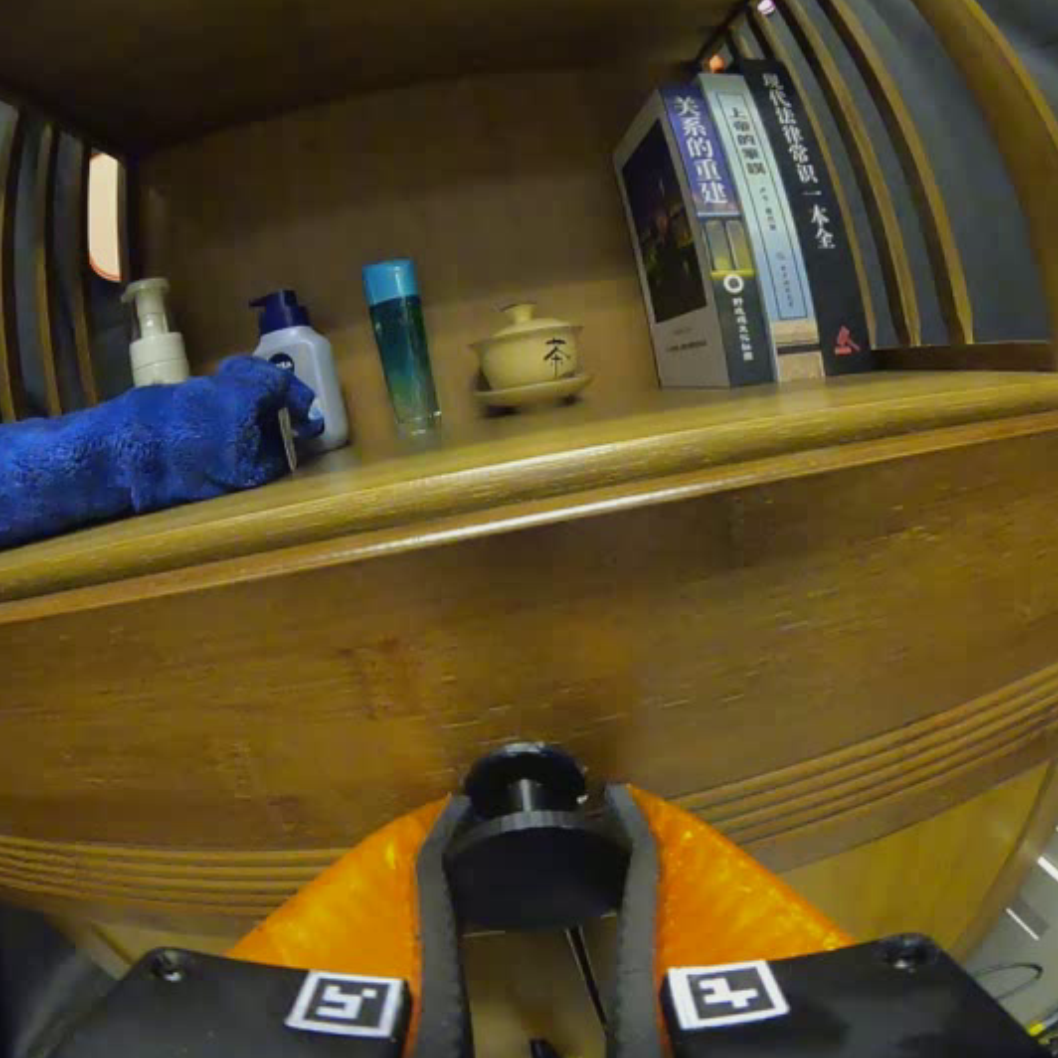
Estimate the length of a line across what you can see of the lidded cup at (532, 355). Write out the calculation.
Physical size ≈ 7.1 cm
Edge pixels: (478, 362), (578, 350)
Apparent size = √((578 − 478)² + (362 − 350)²) = 101 px
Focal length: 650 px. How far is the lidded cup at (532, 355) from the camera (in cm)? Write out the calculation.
Distance from the camera = focal length × physical size ÷ apparent size = 650 × 7.1 ÷ 101 = 45.7 cm
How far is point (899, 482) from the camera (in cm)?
14.8
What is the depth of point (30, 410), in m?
0.301
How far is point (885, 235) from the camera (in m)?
0.305
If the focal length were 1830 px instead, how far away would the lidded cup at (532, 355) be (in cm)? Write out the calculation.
Distance from the camera = focal length × physical size ÷ apparent size = 1830 × 7.1 ÷ 101 = 128.6 cm
